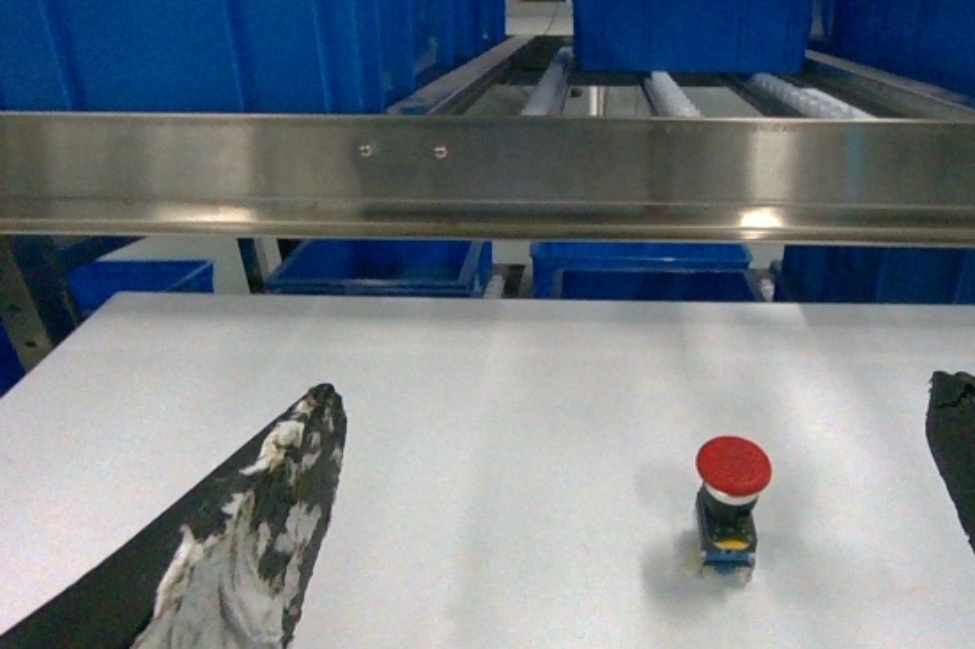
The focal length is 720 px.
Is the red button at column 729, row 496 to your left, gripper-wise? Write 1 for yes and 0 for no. 0
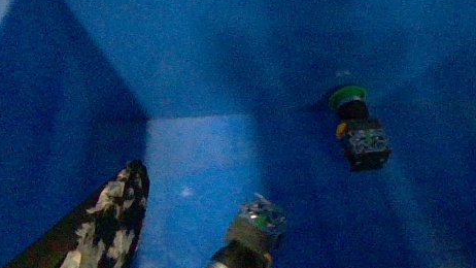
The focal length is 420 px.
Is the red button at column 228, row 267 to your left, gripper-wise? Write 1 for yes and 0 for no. 1
